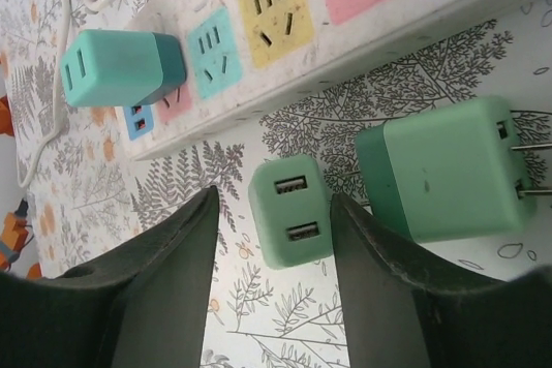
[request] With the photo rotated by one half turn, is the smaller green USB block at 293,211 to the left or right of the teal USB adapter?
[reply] left
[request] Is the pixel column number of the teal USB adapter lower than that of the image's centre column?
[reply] yes
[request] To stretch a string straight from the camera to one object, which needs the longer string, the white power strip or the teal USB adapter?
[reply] the teal USB adapter
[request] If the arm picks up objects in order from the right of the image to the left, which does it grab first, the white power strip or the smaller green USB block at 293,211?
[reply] the white power strip
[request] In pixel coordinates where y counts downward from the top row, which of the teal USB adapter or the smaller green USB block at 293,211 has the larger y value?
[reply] the smaller green USB block
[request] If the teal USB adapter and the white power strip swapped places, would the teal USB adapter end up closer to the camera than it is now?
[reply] yes
